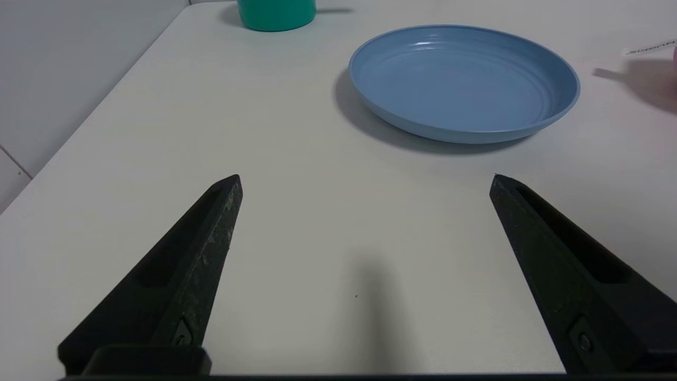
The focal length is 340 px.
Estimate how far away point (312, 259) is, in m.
0.203
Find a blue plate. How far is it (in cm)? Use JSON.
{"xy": [461, 83], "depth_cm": 32.7}
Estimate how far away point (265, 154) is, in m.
0.273
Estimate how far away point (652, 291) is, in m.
0.073
